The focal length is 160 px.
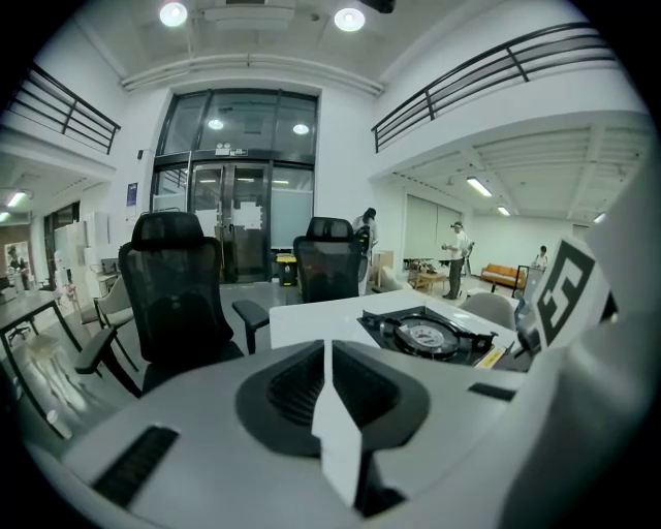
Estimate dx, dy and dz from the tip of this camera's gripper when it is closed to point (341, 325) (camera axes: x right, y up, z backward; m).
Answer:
(0.032, -0.129, -0.334)

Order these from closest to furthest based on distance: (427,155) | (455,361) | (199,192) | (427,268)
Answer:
(455,361)
(427,155)
(199,192)
(427,268)

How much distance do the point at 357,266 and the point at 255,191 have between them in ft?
8.854

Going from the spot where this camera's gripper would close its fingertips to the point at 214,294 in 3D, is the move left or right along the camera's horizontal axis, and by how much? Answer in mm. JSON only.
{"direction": "left", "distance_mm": 583}

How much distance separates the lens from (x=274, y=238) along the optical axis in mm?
3064

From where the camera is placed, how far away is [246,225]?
2.817m

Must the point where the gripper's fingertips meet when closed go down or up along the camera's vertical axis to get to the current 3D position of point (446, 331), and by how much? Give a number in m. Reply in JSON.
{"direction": "down", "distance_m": 0.086}

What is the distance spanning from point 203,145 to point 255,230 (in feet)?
7.087

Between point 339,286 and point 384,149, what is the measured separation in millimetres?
2986

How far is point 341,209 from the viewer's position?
3098 millimetres

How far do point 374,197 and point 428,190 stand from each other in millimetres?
2009

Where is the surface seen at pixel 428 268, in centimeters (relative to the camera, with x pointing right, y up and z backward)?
(286.7, -9.6, -402.6)

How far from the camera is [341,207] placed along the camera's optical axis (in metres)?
3.088

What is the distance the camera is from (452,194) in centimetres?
392.8

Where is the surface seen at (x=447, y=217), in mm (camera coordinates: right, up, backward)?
(4045, 1601, -4402)

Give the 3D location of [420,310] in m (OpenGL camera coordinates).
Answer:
(0.237, -0.117, -0.356)

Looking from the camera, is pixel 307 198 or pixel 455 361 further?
pixel 307 198

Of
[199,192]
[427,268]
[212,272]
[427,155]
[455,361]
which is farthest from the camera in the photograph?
[427,268]

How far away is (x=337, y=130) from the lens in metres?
2.716

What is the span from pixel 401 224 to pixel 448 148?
7.419 ft

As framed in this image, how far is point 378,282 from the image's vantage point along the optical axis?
3.074m

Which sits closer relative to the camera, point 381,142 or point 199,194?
point 199,194

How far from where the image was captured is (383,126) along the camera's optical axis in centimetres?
261.2

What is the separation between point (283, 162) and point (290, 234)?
1.492 meters

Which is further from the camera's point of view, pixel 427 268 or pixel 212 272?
pixel 427 268

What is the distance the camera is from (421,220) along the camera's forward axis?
4009 mm

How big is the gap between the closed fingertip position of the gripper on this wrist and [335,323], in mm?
369
